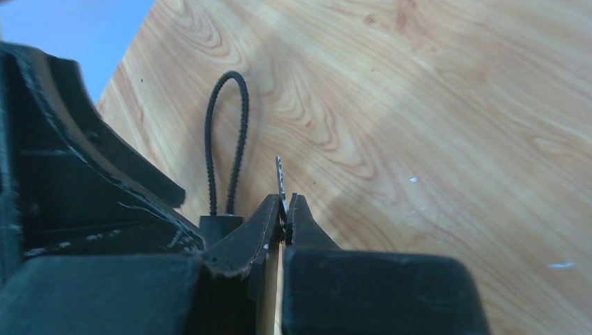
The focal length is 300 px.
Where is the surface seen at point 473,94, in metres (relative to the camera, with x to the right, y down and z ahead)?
(0.085, -0.035, 0.145)

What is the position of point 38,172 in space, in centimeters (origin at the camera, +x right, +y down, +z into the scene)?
(-10.0, 0.2, 11.5)

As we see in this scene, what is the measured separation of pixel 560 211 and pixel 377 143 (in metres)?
0.083

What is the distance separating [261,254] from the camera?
7.9 cm

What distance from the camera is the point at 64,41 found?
0.370 metres

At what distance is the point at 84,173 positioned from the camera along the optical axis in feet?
0.411

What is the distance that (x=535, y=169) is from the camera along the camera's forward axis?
0.126 m

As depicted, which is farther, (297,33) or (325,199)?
(297,33)

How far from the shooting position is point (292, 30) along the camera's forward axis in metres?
0.218

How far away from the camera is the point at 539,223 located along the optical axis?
12.2 centimetres

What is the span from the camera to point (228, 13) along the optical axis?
0.266m

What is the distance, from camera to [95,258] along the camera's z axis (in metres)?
0.034

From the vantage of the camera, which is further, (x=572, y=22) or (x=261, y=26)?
(x=261, y=26)

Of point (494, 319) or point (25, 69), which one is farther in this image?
point (494, 319)

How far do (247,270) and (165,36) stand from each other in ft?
1.093

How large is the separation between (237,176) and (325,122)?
7.5cm

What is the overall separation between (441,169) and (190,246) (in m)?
0.138
